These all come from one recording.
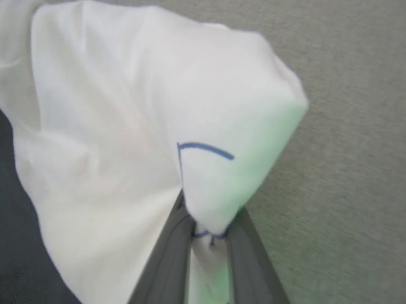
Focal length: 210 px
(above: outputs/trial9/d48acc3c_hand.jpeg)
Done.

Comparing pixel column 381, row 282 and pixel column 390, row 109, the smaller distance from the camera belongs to pixel column 381, row 282.
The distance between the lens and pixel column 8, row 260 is 12 cm.
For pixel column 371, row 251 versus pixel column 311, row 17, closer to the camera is pixel column 371, row 251.
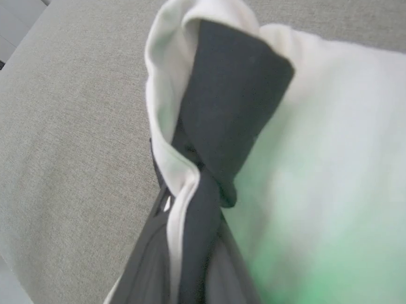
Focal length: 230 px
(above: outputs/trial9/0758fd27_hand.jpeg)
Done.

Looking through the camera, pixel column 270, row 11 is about 20 cm away.
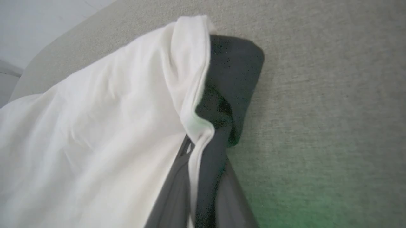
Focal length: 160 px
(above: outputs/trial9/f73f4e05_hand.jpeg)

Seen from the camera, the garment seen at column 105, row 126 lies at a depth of 12 cm.
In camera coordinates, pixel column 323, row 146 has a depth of 8 cm.
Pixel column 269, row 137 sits 9 cm from the camera.
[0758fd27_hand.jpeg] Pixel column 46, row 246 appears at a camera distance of 19 cm.
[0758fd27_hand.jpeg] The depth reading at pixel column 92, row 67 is 25 cm.
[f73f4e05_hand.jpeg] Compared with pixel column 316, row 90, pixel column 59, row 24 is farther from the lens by 45 cm.
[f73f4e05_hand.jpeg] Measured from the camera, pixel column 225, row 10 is 14 cm away.
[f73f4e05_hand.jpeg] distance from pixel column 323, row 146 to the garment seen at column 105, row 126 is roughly 15 cm
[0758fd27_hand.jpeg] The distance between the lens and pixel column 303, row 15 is 19 cm.
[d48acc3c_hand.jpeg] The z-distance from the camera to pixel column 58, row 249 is 12 cm.
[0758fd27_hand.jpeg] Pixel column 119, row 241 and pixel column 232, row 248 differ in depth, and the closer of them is pixel column 232, row 248.
